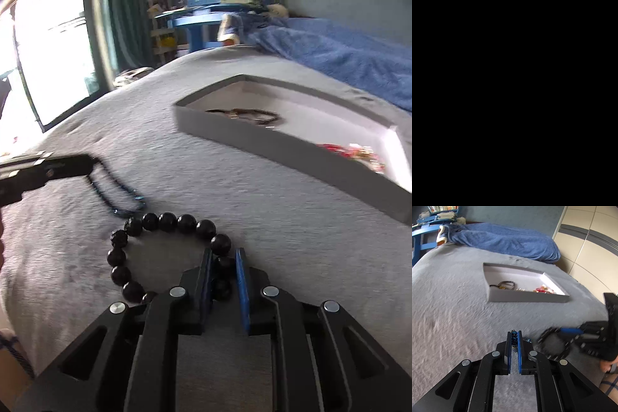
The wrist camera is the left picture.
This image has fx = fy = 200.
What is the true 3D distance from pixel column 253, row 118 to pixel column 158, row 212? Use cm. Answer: 18.8 cm.
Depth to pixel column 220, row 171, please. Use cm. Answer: 18.2 cm.
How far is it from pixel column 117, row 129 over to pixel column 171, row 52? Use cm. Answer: 208.0 cm.
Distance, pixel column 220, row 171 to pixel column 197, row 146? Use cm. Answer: 5.2 cm.
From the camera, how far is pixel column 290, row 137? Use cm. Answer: 15.2 cm.
